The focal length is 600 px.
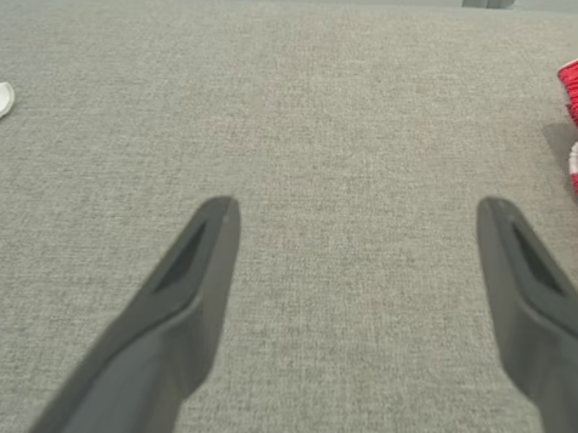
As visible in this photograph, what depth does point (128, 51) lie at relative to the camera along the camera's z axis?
344 millimetres

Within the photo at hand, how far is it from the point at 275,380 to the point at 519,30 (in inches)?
11.57

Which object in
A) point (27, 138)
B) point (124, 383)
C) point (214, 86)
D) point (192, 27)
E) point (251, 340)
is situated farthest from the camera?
point (192, 27)

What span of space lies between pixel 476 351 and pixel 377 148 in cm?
10.7

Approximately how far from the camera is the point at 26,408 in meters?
0.183

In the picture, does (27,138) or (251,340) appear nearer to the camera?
(251,340)

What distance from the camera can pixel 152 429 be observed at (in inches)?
2.87

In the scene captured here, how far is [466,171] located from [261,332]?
116 mm

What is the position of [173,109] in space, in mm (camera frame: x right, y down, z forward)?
(-56, -52, 292)

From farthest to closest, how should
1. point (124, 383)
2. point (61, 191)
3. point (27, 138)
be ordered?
point (27, 138) > point (61, 191) > point (124, 383)

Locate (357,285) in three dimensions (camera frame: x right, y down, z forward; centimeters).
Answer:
(2.4, 2.4, 20.8)

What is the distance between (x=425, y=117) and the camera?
0.283m

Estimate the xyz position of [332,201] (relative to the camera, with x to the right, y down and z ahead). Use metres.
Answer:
(0.018, -0.006, 0.239)

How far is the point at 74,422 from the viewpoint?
67 mm

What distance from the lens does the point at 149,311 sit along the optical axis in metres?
0.081

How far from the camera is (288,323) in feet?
0.653

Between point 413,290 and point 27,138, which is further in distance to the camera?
point 27,138

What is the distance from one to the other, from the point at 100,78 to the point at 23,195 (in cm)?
9.5

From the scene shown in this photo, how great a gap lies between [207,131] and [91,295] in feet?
0.323

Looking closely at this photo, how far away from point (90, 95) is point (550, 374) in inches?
10.99

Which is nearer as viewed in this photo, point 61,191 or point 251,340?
point 251,340

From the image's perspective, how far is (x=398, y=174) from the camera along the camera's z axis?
9.86 inches

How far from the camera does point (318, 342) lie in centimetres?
19.3
